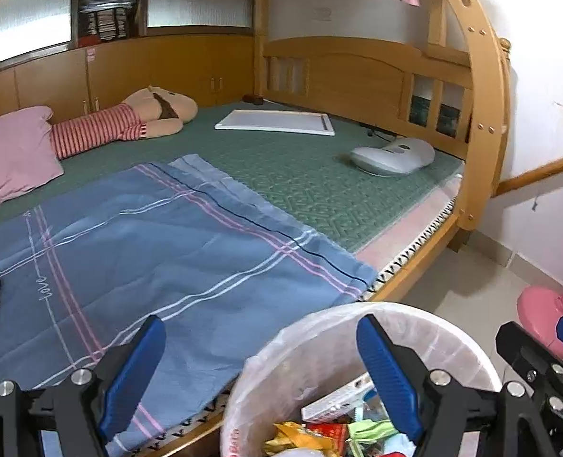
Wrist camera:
<question>What depth would a depth sensor at the camera report for the wooden bunk bed at (481, 126)? Measure in centimetres. Roughly is fine. Say it as you would aloud.</question>
<answer>fifty-nine centimetres</answer>
<question>Tell me the distance from the camera to the blue striped sheet at (139, 260). Measure in centimetres. Roughly is fine. Say it as you would aloud.</question>
<answer>forty-four centimetres</answer>
<question>I'd like to know which is nearer the camera: the spot at (419, 118) or the green mat at (290, 165).</question>
<answer>the green mat at (290, 165)</answer>
<question>Determine whether the spot at (145, 343) or the spot at (360, 71) is closer to the camera.</question>
<answer>the spot at (145, 343)</answer>
<question>How much distance separates the camera from the spot at (296, 156)? Measure in centimetres. Roughly is fine. Say it as you would aloud.</question>
<answer>ninety centimetres</answer>
<question>Tell me how far into the scene the spot at (423, 81) sits, measured from the camera. Measure in centimetres. Roughly is fine. Say it as you would aloud.</question>
<answer>one hundred five centimetres</answer>
<question>Compute the depth of the spot at (81, 98) in camera coordinates. Measure in centimetres. Roughly is fine. Say it as you would aloud.</question>
<answer>one hundred ten centimetres</answer>
<question>What is the distance between the camera and the spot at (332, 152)? Measure in centimetres. Roughly is fine. Say it as you would aloud.</question>
<answer>ninety-six centimetres</answer>
